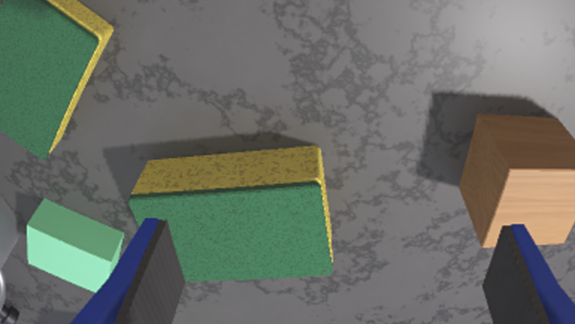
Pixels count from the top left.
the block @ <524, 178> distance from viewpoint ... 20.2 centimeters.
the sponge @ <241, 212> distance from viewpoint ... 24.6 centimeters.
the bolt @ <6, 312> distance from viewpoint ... 39.7 centimeters.
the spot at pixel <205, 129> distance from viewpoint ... 26.4 centimeters.
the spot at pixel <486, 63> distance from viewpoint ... 22.6 centimeters.
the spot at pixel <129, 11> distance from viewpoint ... 22.3 centimeters.
